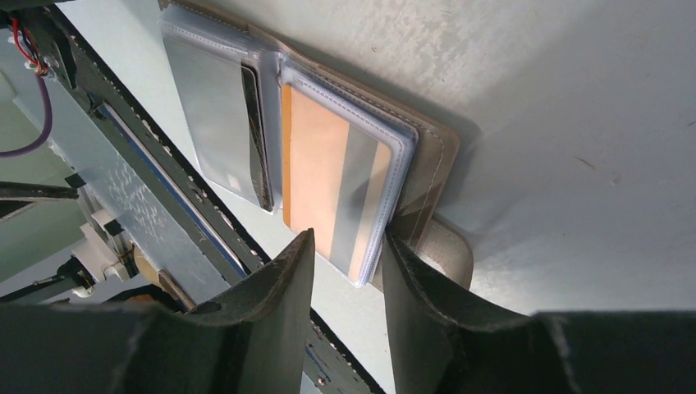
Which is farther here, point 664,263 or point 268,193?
point 268,193

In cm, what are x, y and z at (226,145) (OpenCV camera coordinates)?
(-6.4, -2.7, 18.2)

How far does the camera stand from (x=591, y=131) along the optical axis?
0.287ft

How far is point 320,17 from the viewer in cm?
12.2

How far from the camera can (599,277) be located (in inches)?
4.22

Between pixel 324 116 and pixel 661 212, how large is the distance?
0.102 m

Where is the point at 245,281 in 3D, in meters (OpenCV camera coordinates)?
(-0.027, 0.022, 0.092)

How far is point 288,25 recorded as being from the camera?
133 millimetres

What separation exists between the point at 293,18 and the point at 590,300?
0.141 m

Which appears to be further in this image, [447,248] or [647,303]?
[447,248]

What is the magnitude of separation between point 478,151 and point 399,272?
0.046 meters

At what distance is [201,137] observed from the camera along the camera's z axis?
19.0 cm

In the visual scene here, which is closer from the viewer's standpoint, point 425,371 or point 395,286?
point 425,371

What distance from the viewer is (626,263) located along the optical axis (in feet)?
0.326

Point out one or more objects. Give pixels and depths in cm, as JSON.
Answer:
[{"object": "orange card", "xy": [316, 185], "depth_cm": 15.6}]

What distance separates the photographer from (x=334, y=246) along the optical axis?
174 mm

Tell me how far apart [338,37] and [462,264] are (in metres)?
0.095

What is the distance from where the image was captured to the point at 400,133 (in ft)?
0.368
